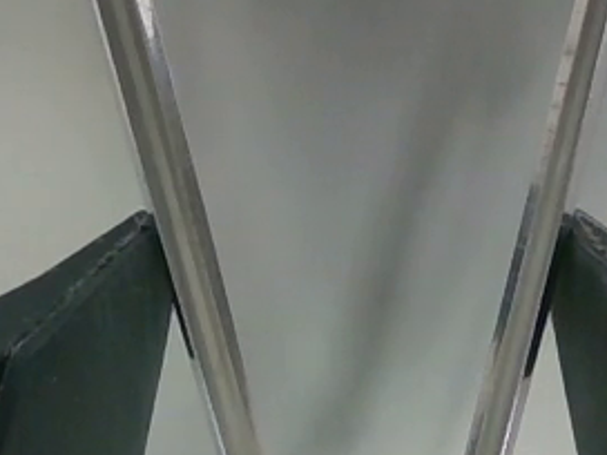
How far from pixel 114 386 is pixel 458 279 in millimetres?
92

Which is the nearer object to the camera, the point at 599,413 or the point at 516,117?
the point at 599,413

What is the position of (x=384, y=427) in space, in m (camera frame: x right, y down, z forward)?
(0.020, 0.047, 0.215)

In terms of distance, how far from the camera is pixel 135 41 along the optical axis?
16.7 cm

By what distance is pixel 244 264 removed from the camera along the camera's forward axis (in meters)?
0.195

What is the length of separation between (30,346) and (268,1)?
9.1cm

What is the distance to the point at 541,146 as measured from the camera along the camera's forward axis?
0.170m

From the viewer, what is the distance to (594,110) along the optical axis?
164 millimetres

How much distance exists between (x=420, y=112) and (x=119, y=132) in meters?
0.062

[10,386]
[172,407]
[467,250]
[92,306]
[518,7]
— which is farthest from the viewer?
[172,407]

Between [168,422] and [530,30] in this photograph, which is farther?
[168,422]

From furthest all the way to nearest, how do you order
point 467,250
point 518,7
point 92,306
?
point 467,250 > point 518,7 > point 92,306

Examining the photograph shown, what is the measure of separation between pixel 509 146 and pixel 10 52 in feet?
0.334

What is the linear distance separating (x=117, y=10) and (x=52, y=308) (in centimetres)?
7.9

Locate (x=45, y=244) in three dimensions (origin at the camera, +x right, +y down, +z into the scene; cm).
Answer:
(-5.7, 0.3, 20.0)

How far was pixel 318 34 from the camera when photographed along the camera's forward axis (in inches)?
6.45

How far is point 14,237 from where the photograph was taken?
200mm

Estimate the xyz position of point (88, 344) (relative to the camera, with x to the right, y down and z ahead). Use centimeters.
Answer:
(-2.6, 1.4, 10.8)

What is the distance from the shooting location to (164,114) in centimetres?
17.6

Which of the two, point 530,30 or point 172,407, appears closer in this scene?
point 530,30

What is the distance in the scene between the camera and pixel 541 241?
17.5 cm

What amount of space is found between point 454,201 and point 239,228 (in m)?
0.046

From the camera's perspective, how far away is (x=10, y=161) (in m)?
0.189
